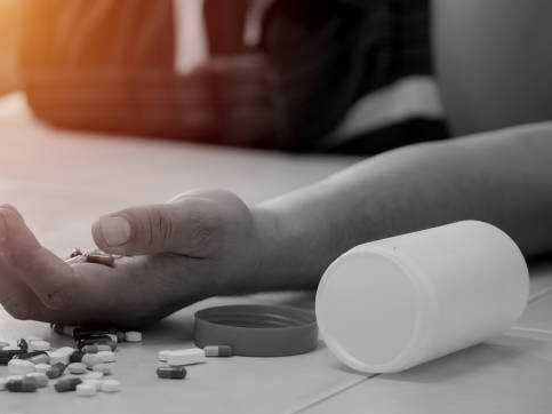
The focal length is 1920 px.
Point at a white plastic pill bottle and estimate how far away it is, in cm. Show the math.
Pixel: (421, 296)
Opposite edges: (320, 326), (526, 267)
Span in pixels = sqrt((526 - 320)**2 + (326 - 267)**2) = 214 px
Actual span ~ 9.5 cm
Depth = focal length * actual span / span in pixels = 1920 * 9.5 / 214 = 85.2 cm
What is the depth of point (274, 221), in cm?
95.1
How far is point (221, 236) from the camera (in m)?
0.894
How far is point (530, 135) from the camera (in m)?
1.096
